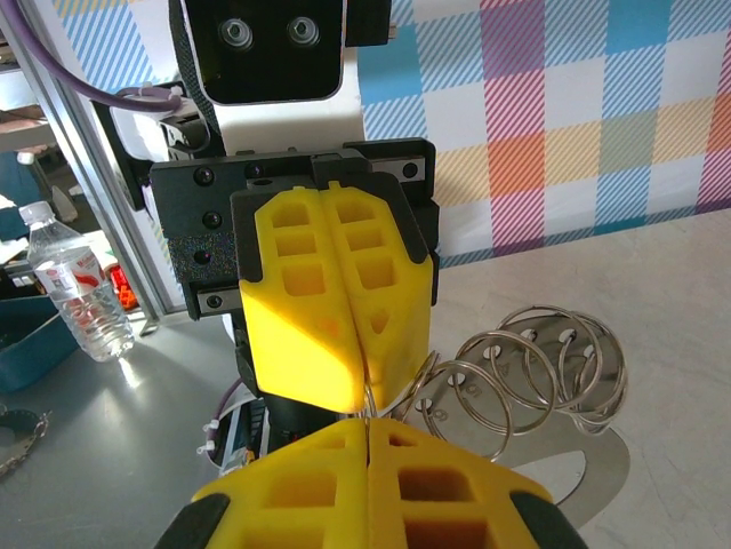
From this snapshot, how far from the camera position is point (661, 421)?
386 millimetres

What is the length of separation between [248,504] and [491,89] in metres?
0.67

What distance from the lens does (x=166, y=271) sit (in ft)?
2.32

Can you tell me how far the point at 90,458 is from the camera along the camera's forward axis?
474mm

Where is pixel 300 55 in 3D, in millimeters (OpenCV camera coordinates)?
(-17, -64, 130)

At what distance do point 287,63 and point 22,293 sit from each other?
1.21 metres

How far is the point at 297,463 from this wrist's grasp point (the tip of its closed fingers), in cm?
2.4

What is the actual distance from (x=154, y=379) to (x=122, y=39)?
43.4 cm

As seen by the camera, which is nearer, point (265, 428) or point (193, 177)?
point (193, 177)

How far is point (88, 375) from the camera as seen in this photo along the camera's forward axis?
0.61m

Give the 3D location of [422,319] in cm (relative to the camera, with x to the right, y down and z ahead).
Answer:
(1.6, 1.1, 11.4)

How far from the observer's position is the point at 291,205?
0.13 m

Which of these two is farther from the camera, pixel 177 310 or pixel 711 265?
pixel 177 310

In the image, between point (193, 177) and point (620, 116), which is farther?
point (620, 116)

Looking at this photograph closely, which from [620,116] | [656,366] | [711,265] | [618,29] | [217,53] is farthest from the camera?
[620,116]

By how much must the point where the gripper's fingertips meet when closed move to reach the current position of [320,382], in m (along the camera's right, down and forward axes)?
(-0.010, -0.011, 0.009)

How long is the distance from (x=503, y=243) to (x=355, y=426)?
70.7 centimetres

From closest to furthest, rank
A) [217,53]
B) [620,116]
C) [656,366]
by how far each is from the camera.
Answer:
[217,53] < [656,366] < [620,116]

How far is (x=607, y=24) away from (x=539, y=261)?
332mm

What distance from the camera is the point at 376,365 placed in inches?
3.76

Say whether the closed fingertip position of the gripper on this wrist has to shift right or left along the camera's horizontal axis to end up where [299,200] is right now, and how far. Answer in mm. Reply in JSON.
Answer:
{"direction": "left", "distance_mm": 19}

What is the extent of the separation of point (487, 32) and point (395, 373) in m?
0.62

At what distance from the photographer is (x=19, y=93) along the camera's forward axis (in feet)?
2.42

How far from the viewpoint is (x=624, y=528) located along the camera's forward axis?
1.040 feet

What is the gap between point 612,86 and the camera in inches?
25.32

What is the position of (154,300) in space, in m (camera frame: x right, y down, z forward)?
(-0.326, 0.038, 0.710)

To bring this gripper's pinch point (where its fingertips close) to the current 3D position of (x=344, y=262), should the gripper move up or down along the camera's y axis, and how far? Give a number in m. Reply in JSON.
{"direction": "up", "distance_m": 0.039}
